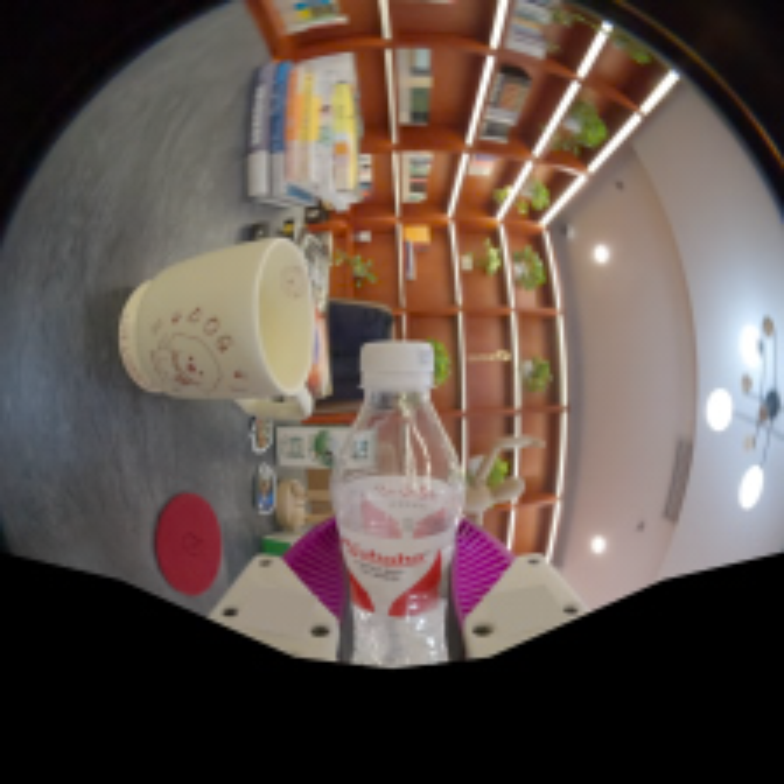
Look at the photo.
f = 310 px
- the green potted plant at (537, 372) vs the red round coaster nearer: The red round coaster
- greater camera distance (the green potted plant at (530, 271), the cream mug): The green potted plant
